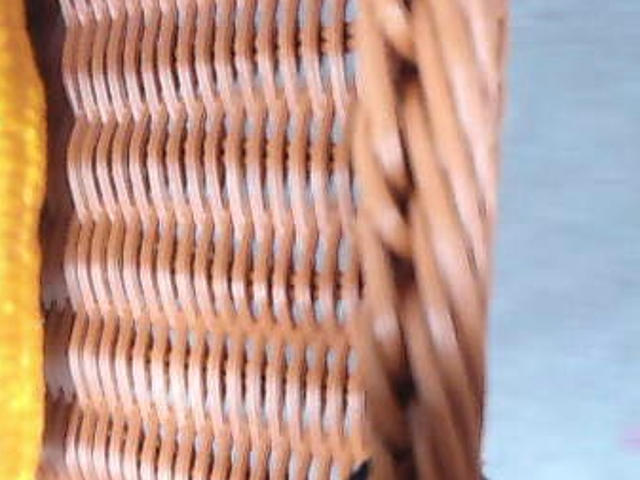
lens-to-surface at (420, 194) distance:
9.0 centimetres
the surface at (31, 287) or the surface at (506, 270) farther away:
the surface at (506, 270)
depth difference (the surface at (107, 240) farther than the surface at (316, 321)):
3.4 centimetres
